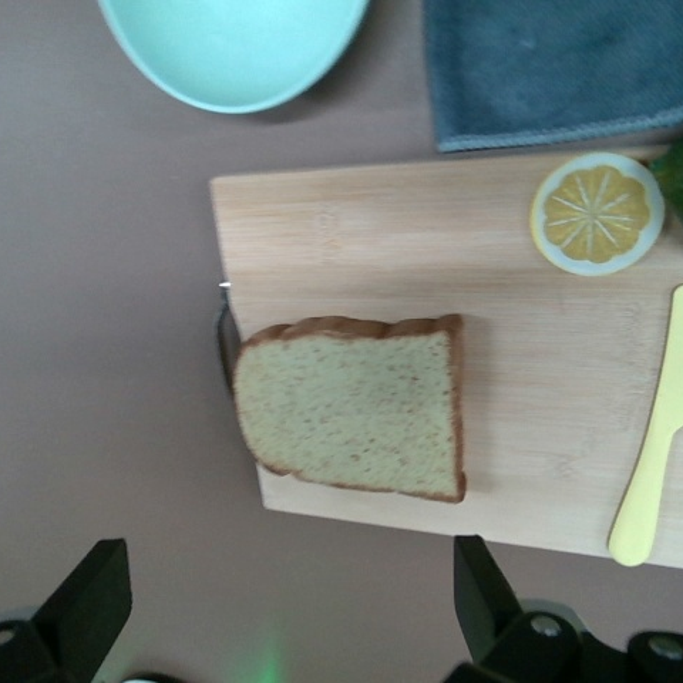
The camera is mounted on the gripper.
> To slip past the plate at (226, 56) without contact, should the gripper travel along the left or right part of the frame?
right
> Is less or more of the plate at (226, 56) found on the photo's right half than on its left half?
less
